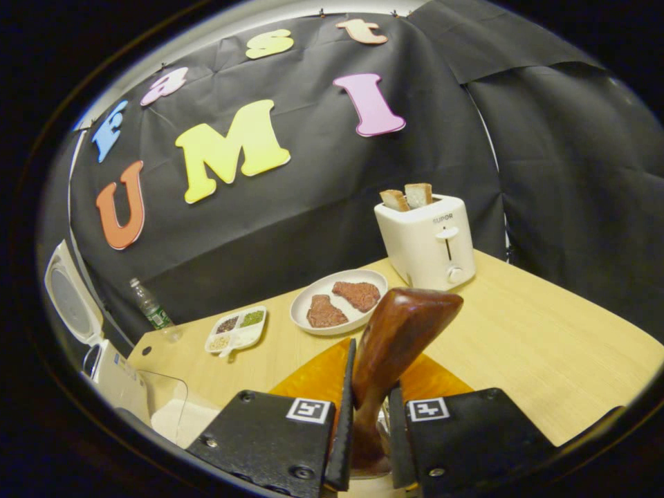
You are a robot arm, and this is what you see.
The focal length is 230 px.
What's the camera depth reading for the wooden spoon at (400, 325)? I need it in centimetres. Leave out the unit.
6.6
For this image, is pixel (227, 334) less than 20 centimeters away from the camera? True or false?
false
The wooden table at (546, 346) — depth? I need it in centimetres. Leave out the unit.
14.5
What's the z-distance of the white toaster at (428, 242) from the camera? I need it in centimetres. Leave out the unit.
30.4
